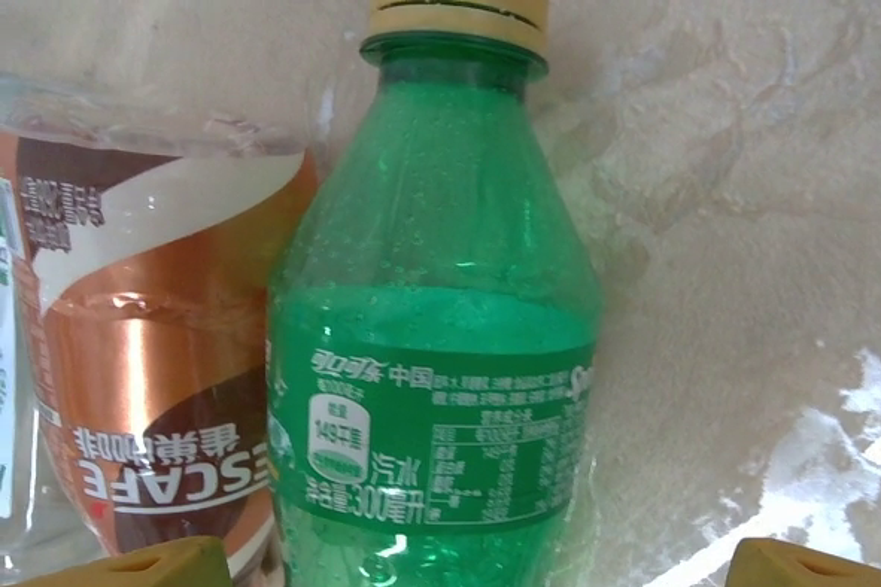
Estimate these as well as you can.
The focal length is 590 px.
After turning the image a quarter turn clockwise, would the green bottle seen at column 434, row 388 sit above or below the copper-brown bottle seen at column 166, row 404?
Below.
If the copper-brown bottle seen at column 166, row 404 were pushed to the left in the image, would it end up nearer the photo's centre?
No.
